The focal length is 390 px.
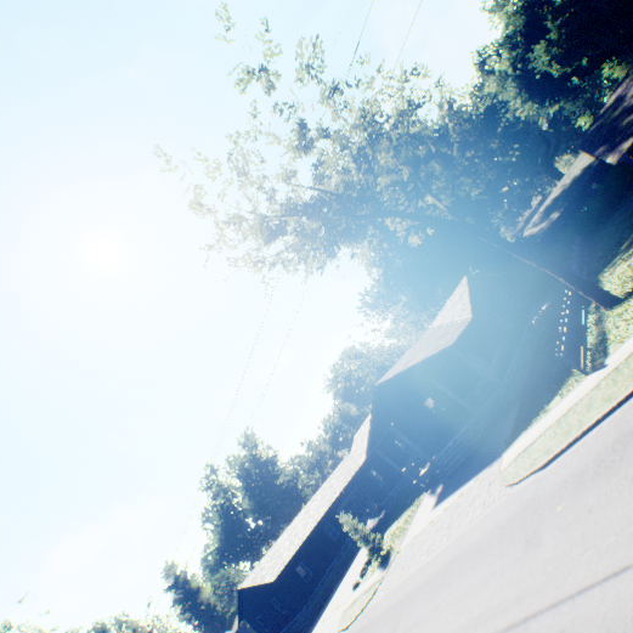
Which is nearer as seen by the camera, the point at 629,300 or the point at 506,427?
the point at 629,300

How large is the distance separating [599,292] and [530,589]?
13.2 m

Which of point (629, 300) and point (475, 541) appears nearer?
point (475, 541)

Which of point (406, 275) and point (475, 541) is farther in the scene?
point (406, 275)

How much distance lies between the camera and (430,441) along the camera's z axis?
30496 millimetres

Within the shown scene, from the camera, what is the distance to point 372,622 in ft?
57.6

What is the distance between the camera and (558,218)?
4692 centimetres

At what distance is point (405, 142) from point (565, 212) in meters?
40.7

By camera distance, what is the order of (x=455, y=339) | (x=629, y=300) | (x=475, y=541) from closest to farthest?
(x=475, y=541), (x=629, y=300), (x=455, y=339)

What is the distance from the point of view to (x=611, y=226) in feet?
100

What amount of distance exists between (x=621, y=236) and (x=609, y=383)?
739 inches

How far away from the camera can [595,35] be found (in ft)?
134

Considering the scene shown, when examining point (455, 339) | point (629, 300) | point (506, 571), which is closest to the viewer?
point (506, 571)

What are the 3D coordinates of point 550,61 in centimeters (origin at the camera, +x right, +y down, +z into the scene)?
(2578, -2789, 4097)

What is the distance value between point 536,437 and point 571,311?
8136 millimetres

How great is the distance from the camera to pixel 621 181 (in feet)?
116

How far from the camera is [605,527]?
25.2 ft

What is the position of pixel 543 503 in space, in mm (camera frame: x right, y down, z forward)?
(6385, 5212, 10653)

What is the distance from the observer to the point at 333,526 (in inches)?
1644

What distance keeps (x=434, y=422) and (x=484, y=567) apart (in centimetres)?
1896

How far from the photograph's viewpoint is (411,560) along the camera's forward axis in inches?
724

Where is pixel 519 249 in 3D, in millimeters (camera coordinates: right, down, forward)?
(9659, -3166, 17908)

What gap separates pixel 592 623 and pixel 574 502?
3.39 meters
